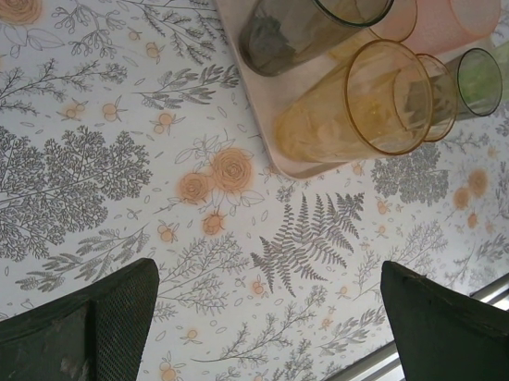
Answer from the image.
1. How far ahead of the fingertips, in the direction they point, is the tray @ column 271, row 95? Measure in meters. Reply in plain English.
Projected onto the approach axis, the distance from the fingertips to the tray @ column 271, row 95 comes to 0.256 meters.
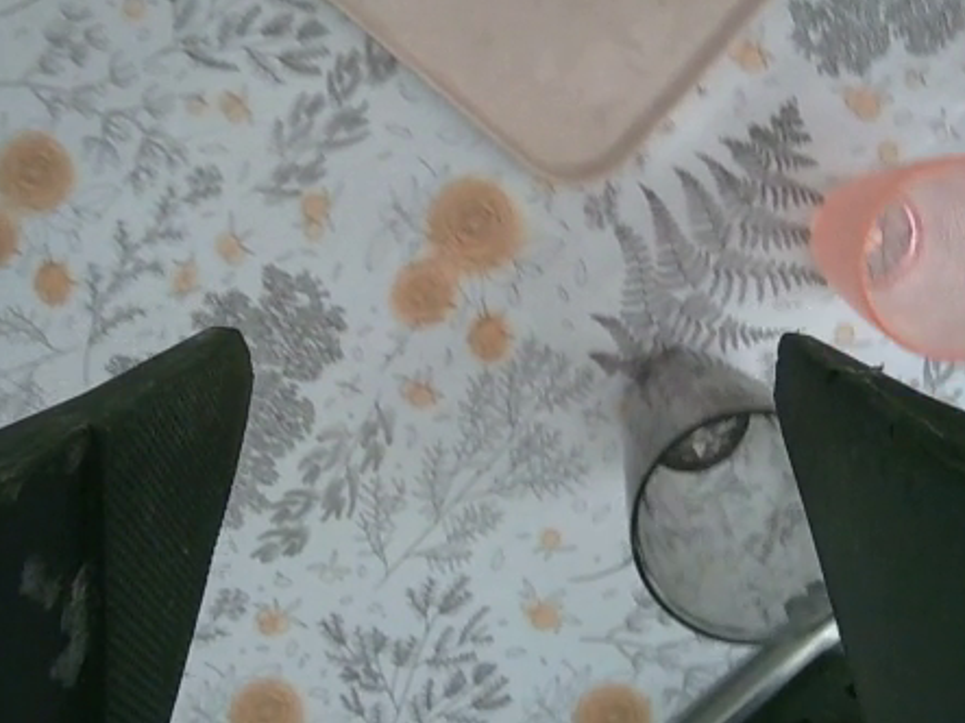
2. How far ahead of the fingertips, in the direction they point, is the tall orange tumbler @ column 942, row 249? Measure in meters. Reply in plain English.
Projected onto the approach axis, the distance from the fingertips to the tall orange tumbler @ column 942, row 249 comes to 0.148 meters.
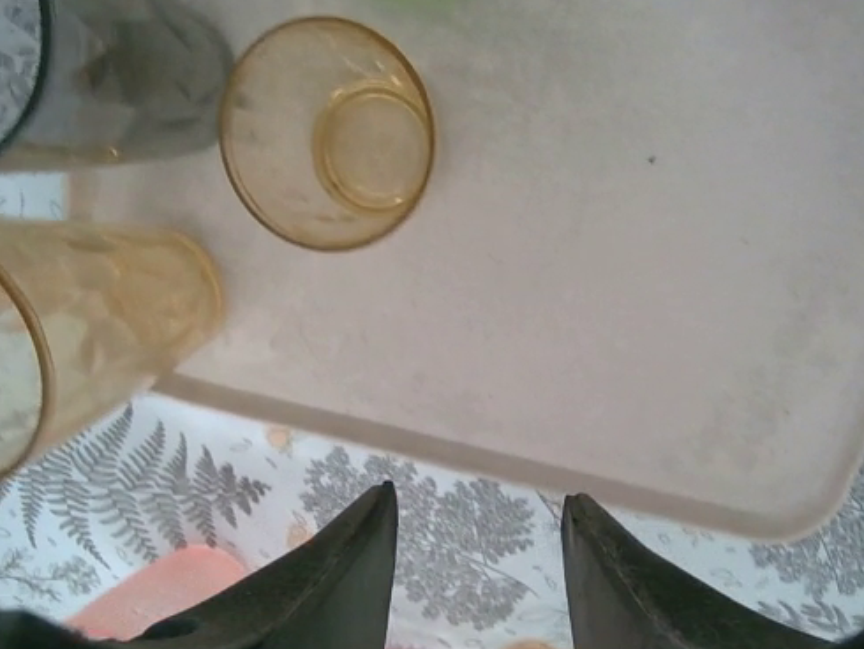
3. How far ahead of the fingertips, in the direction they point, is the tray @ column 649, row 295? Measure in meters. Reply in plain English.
Projected onto the approach axis, the distance from the fingertips to the tray @ column 649, row 295 comes to 0.161 meters.
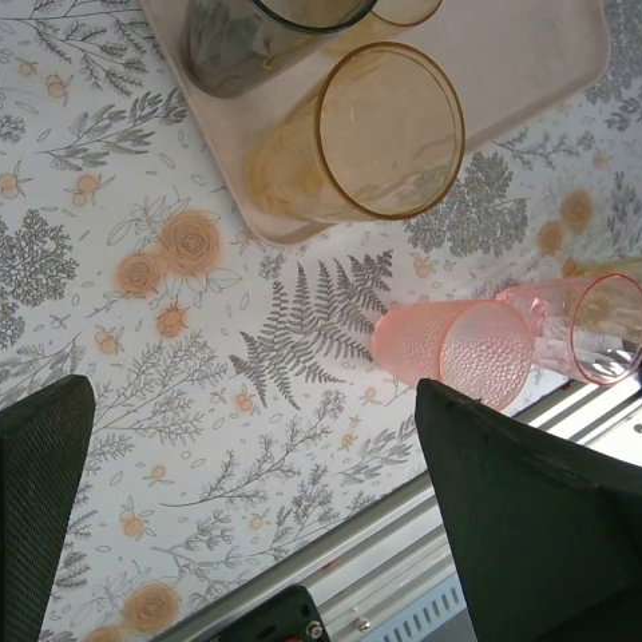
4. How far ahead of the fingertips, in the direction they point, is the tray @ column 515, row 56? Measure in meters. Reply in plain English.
Projected onto the approach axis, the distance from the fingertips to the tray @ column 515, row 56 comes to 0.376 meters.
